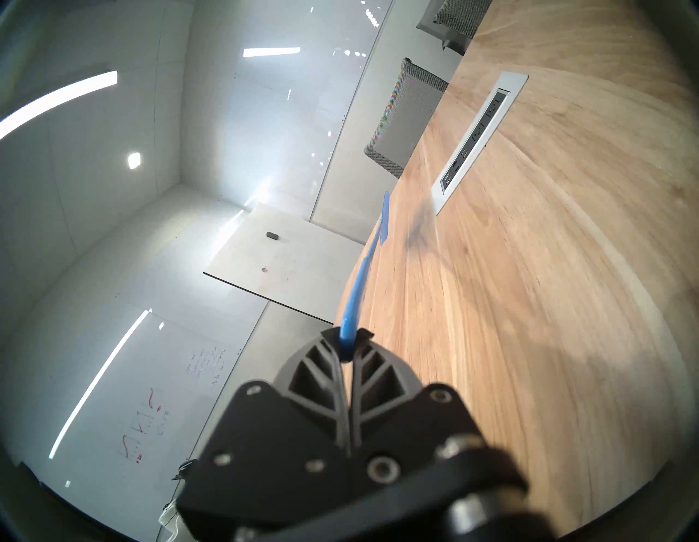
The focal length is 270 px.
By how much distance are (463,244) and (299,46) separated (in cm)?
275.9

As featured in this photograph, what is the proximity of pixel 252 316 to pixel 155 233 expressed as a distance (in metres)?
1.43

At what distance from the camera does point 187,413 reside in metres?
1.69

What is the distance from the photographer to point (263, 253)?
8.484 feet

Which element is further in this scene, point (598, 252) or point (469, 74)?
point (469, 74)

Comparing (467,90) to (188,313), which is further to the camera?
(188,313)

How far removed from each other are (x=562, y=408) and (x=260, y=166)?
3297 mm

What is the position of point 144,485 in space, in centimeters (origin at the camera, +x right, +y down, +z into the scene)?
(-127.8, 140.4, 126.6)

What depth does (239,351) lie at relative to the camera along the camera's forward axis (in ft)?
7.01

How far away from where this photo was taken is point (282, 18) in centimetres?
203.9

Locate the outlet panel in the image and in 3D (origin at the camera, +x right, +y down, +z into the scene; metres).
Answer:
[480, 132], at (0.215, -0.211, 0.401)

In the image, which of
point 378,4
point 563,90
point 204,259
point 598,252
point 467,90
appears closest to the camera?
point 598,252

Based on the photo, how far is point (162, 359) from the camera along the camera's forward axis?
1.85m

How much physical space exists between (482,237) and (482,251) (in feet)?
0.07

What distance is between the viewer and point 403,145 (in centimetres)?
114.8

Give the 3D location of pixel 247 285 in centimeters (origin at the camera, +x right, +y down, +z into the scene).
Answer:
(-86.0, 18.0, 227.9)

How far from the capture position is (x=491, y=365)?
0.651ft

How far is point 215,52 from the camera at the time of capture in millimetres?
2286
